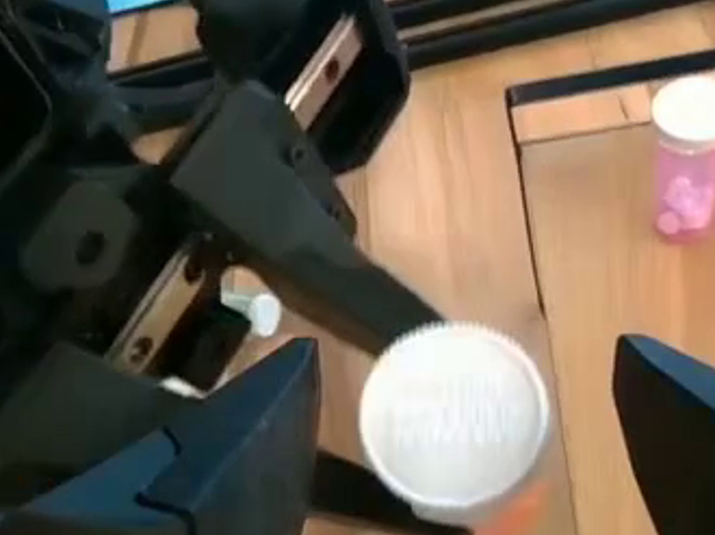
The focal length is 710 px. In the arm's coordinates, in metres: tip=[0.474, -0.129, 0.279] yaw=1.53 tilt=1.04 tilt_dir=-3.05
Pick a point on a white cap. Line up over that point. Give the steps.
White cap: pixel (456, 419)
Where the gripper would land: (479, 362)
Error right in the image ≈ -0.004 m
Error up in the image ≈ -0.012 m
Image right, in the arm's axes = (cos(yaw), sin(yaw)) = (cos(1.53), sin(1.53)) = (0.041, 0.999)
Image up, in the arm's axes = (-sin(yaw), cos(yaw)) = (-0.999, 0.041)
Move = error right * image right + error up * image up = -0.004 * (0.041, 0.999) + (-0.012) * (-0.999, 0.041) = (0.012, -0.004) m
New position = tip + move = (0.474, -0.129) + (0.012, -0.004) = (0.486, -0.133) m
Length of the move = sqrt(0.012^2 + (-0.004)^2) = 0.013 m
Lined up before the move (within 0.02 m)? 0.013 < 0.02, so yes
